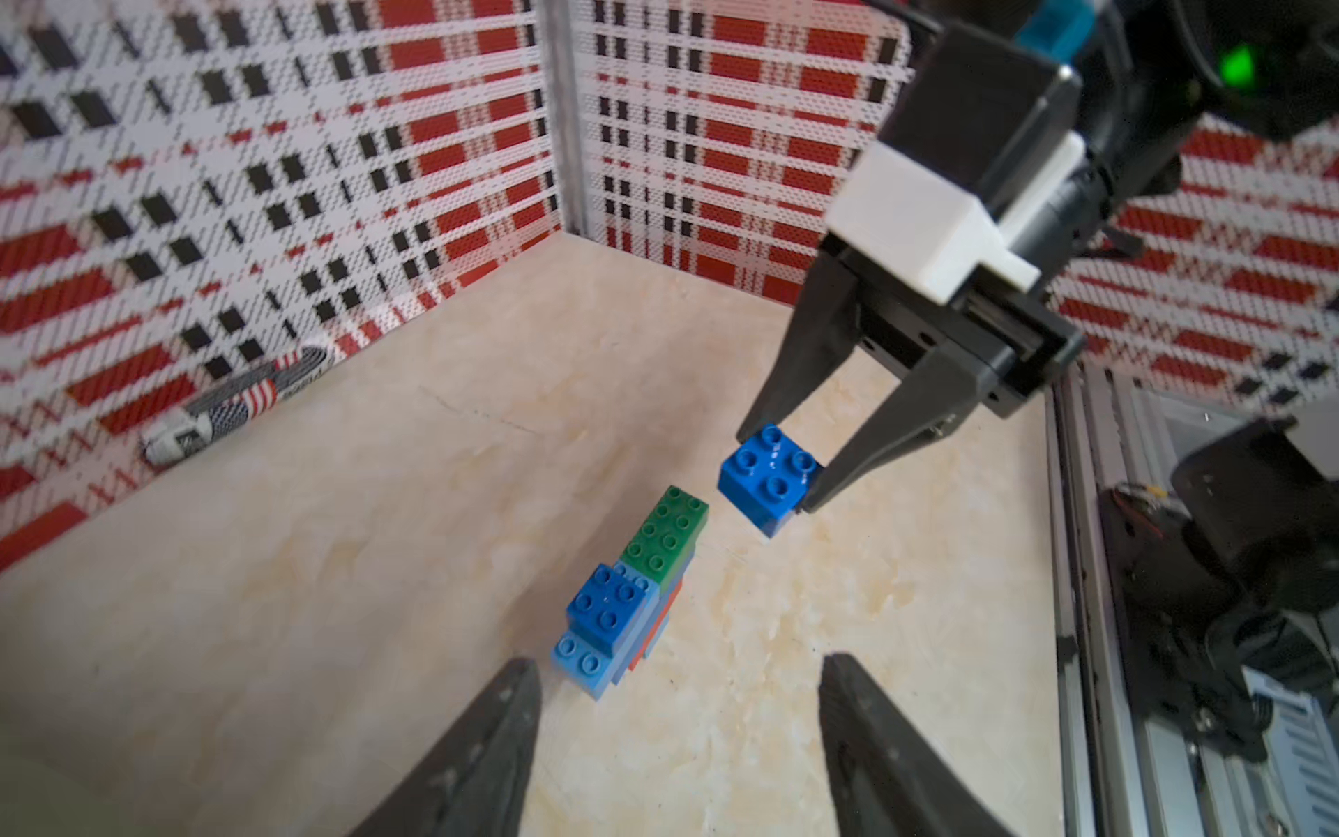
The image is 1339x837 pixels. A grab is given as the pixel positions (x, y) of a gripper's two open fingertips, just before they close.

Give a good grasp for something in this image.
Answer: [[604, 554], [676, 601]]

